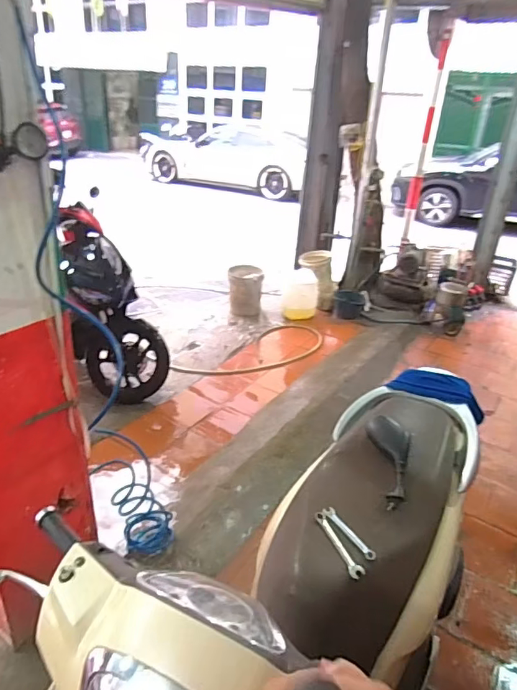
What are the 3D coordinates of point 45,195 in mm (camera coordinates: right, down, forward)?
(-500, -350, 1122)

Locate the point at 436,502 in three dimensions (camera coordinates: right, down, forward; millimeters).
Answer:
(424, 375, 1140)

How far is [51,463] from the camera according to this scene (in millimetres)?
1392

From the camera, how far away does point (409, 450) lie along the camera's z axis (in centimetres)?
121.5

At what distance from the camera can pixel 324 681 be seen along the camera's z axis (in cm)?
37.5

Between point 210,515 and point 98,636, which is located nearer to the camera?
point 98,636

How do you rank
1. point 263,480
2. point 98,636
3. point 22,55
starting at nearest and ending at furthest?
point 98,636 < point 22,55 < point 263,480

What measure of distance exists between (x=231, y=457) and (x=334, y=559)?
1.337 m

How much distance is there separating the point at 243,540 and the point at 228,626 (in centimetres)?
152.3

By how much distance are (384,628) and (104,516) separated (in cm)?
149.9

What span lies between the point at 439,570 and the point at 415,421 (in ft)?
1.262

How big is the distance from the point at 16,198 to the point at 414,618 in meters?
1.271

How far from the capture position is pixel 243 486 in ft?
7.177

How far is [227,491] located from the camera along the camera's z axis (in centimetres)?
213.5

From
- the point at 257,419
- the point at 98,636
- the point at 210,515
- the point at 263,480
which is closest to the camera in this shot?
the point at 98,636

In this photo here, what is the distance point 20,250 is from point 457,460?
47.89 inches

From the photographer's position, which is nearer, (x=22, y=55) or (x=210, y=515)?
(x=22, y=55)

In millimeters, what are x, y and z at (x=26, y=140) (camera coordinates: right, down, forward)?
(-499, -440, 1030)

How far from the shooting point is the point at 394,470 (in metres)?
1.159

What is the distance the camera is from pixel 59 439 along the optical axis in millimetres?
1390

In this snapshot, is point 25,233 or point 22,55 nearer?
point 22,55

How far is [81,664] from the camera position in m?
0.556

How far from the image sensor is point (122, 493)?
184.8 centimetres
